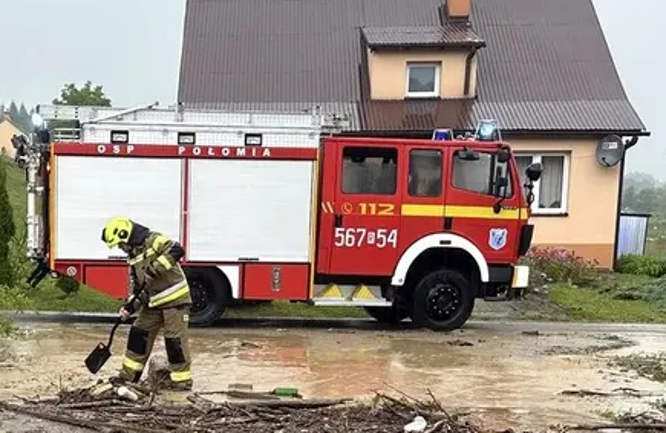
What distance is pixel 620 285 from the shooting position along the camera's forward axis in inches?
739

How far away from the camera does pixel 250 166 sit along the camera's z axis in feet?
41.1

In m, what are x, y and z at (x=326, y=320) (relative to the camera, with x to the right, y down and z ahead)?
(-0.11, 1.69, 14.54)

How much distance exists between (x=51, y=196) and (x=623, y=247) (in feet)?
51.4

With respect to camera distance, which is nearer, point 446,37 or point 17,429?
point 17,429

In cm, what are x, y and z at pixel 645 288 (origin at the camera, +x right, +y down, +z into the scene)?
(604, 140, 1788)

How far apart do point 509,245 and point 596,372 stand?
9.60 ft

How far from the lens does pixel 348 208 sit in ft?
41.3

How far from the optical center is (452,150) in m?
12.7

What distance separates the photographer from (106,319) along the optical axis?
13808 millimetres

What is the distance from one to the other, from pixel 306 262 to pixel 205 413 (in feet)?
17.8

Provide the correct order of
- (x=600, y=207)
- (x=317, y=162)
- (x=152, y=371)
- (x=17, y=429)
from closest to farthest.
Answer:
(x=17, y=429), (x=152, y=371), (x=317, y=162), (x=600, y=207)

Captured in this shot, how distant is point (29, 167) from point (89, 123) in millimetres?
1081

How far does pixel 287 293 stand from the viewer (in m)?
12.6

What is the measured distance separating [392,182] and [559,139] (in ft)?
30.8

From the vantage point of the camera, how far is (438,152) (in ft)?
41.6

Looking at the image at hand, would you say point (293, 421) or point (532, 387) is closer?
point (293, 421)

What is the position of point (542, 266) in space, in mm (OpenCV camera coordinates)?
(4328, 1051, 18924)

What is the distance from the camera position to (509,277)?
13.0 meters

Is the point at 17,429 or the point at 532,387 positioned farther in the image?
the point at 532,387

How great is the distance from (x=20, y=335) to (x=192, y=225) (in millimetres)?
2755

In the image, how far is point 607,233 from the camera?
21.1 meters

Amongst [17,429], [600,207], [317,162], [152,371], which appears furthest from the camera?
[600,207]
